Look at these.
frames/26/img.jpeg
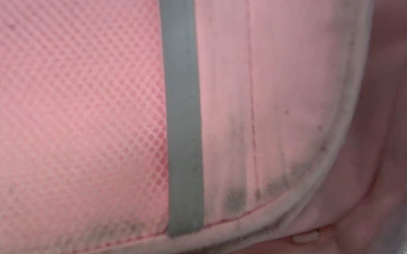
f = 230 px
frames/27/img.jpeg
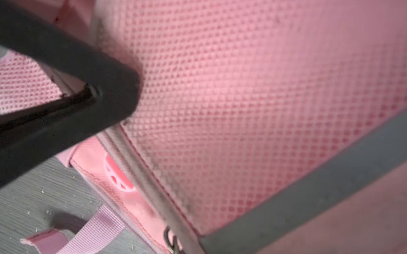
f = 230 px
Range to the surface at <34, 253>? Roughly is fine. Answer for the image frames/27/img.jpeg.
0.19 m

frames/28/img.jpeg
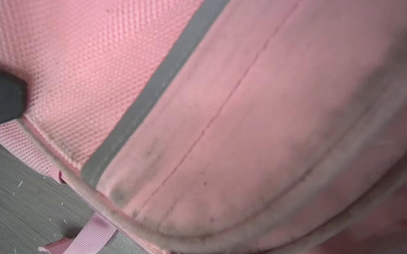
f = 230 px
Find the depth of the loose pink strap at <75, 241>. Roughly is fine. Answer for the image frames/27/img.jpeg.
0.17 m

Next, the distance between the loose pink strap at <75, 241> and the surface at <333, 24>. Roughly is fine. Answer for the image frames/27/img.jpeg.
0.20 m

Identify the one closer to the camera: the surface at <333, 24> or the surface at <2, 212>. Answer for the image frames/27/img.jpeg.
the surface at <333, 24>

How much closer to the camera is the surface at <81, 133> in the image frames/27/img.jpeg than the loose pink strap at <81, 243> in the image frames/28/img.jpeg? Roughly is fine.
0.11 m

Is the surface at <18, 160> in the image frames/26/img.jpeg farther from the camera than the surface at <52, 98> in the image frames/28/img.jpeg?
no

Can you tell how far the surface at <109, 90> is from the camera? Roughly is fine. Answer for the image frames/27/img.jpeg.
0.06 m

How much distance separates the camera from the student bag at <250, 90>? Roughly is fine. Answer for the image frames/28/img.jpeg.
0.08 m

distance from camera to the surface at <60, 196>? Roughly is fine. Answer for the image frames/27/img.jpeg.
0.18 m

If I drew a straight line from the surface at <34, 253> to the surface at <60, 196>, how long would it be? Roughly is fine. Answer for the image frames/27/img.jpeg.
0.06 m

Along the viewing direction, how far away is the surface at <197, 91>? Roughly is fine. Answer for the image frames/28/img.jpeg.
0.08 m

